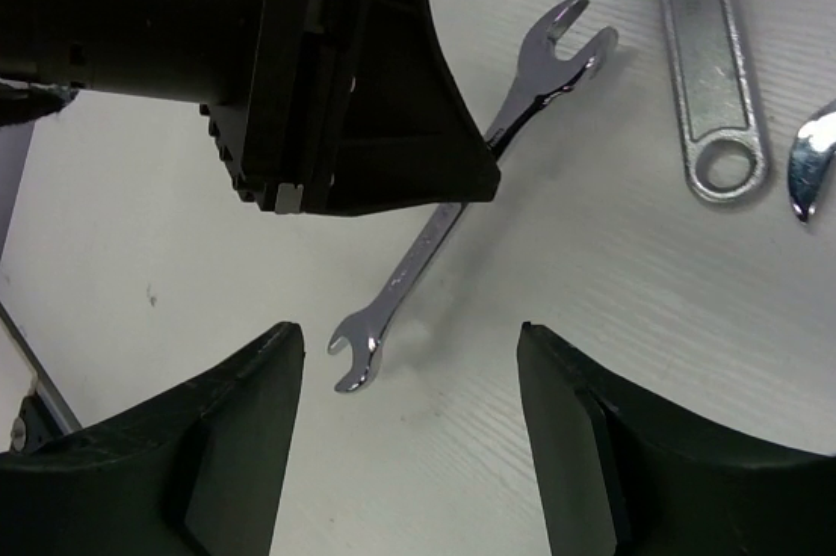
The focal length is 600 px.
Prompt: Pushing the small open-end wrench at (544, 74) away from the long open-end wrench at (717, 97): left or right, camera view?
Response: Left

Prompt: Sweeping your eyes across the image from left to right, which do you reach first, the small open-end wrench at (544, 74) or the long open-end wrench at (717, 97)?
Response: The small open-end wrench

